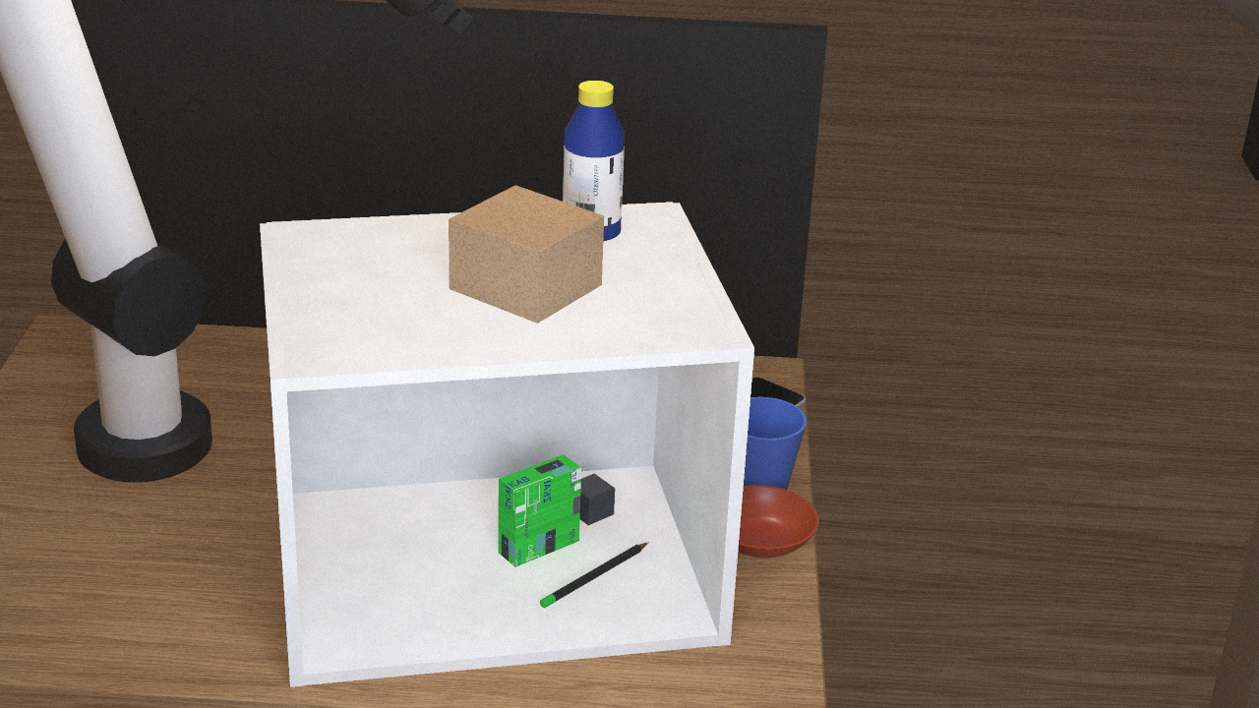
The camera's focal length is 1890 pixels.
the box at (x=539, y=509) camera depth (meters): 1.74
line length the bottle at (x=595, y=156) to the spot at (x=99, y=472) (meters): 0.61
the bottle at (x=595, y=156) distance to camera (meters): 1.65
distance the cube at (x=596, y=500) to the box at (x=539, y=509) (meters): 0.09
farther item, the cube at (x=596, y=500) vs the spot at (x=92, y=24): spot at (x=92, y=24)
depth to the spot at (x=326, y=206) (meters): 2.33
